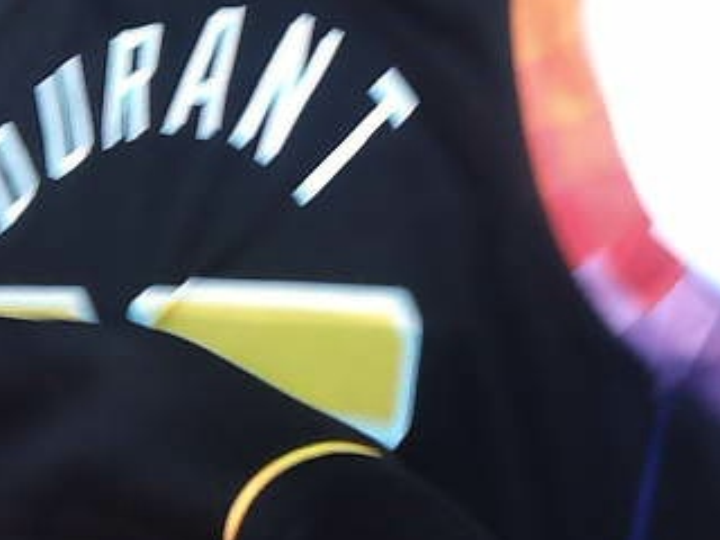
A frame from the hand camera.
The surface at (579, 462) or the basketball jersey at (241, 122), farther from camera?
The basketball jersey at (241, 122) is deeper.
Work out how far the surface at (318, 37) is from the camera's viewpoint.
Approximately 31.9 centimetres.
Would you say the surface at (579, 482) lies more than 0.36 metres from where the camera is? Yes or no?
No
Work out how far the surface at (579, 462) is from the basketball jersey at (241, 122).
Roughly 15.5 centimetres in a straight line.
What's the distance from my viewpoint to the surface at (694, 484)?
Estimated at 22.4 centimetres.
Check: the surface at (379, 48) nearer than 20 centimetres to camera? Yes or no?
No
